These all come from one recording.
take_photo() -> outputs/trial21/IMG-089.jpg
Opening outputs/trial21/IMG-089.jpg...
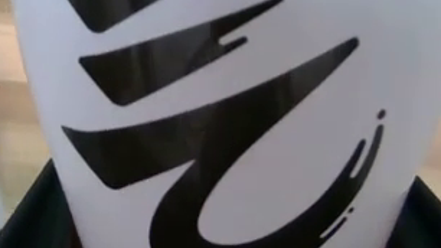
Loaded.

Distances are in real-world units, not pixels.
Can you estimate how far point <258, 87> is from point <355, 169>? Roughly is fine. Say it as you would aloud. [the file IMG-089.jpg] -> two centimetres
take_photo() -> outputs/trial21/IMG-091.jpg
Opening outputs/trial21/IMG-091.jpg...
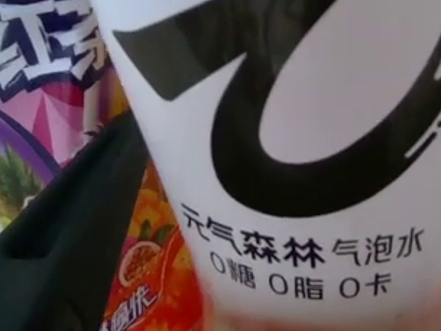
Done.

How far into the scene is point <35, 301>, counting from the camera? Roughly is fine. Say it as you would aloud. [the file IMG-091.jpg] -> eight centimetres
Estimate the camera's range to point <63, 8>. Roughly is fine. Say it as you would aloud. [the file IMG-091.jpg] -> nine centimetres
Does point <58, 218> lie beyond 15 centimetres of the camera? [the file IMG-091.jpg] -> no
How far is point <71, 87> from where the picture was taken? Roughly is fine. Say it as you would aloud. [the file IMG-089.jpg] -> six centimetres
